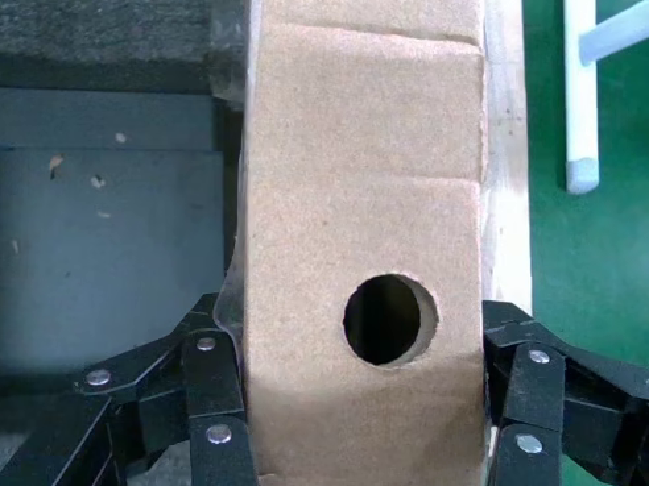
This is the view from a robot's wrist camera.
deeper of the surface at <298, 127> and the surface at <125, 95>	The surface at <125, 95>.
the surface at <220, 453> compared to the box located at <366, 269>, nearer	The surface at <220, 453>.
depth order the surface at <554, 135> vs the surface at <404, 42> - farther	The surface at <554, 135>.
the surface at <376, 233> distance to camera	118 mm.
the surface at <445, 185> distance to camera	121 mm.
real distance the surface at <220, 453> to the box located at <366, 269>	47 mm.
